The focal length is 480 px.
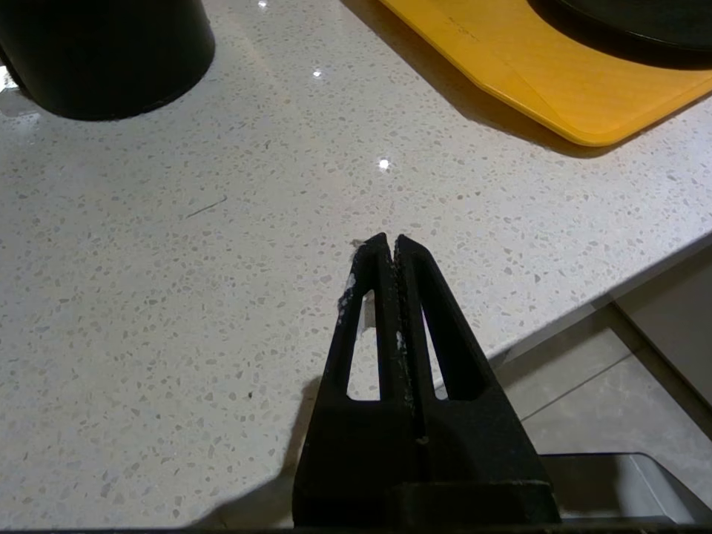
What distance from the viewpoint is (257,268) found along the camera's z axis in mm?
256

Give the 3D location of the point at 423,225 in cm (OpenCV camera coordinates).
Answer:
(3.8, -2.4, 27.2)

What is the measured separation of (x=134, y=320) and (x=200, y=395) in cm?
5.5

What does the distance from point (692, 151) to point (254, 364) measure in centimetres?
29.4

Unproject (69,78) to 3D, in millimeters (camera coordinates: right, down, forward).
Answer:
(-175, -115, 289)

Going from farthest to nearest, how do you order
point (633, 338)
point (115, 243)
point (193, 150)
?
point (633, 338) > point (193, 150) > point (115, 243)

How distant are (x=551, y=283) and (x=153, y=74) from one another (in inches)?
10.64

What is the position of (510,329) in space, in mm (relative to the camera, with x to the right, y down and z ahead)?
(76, 31, 239)

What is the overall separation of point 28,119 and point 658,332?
3.673ft

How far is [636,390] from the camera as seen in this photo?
3.561ft

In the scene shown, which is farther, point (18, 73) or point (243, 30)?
point (243, 30)

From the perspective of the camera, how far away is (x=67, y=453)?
0.205 meters

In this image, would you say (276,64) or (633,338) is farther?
(633,338)

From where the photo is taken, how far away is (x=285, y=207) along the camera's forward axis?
278mm

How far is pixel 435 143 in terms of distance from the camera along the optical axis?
0.304 meters

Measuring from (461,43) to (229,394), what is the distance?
257 millimetres

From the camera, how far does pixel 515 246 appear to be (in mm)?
264

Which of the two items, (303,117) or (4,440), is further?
(303,117)

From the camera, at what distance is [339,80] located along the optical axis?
336mm

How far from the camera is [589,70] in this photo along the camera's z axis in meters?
0.340

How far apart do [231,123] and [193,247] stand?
97 mm

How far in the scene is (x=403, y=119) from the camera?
0.316 m

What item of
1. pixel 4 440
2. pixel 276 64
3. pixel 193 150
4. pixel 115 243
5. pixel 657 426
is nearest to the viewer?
pixel 4 440
